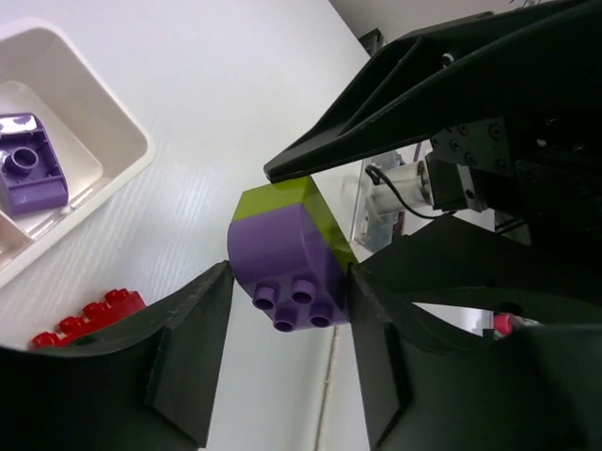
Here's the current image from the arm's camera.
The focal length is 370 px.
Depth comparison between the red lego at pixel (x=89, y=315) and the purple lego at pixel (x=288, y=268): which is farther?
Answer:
The farther one is the red lego.
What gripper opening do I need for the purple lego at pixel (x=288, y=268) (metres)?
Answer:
0.037 metres
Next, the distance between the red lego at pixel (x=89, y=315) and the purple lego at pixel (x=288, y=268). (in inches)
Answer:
It comes to 7.0 inches.
